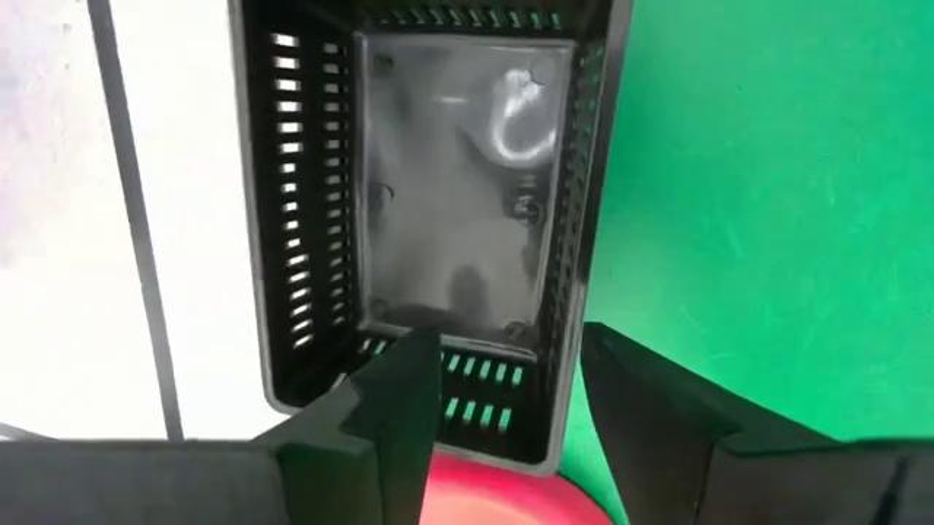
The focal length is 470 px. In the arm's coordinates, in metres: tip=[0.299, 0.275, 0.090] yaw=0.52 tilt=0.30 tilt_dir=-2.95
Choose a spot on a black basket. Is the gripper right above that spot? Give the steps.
Black basket: pixel (432, 235)
Going straight down, the gripper lands at: (553, 270)
Gap right in the image ≈ -0.053 m
Gap up in the image ≈ 0.008 m
Image right, in the arm's axes = (cos(yaw), sin(yaw)) = (cos(0.52), sin(0.52)) = (0.868, 0.497)
Image up, in the arm's axes = (-sin(yaw), cos(yaw)) = (-0.497, 0.868)
Move = gap right × image right + gap up × image up = -0.053 × (0.868, 0.497) + 0.008 × (-0.497, 0.868) = (-0.050, -0.019) m
Target = tip + move = (0.299, 0.275) + (-0.050, -0.019) = (0.249, 0.256) m
Distance to move = √((-0.050)² + (-0.019)²) = 0.053 m
Lined up (within 0.02 m)? 0.053 ≥ 0.02, so no
